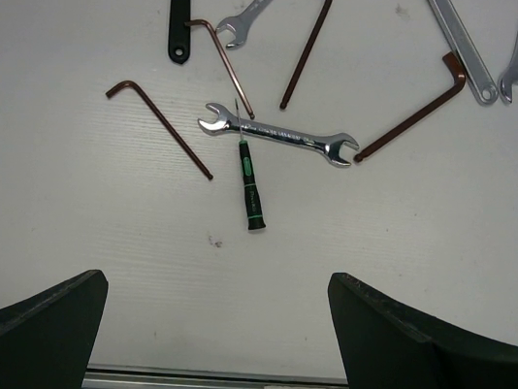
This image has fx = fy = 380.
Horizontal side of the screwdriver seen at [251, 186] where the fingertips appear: left
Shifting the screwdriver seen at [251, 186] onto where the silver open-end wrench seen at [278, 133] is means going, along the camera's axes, 0.03 m right, 0.06 m up and 0.02 m forward.
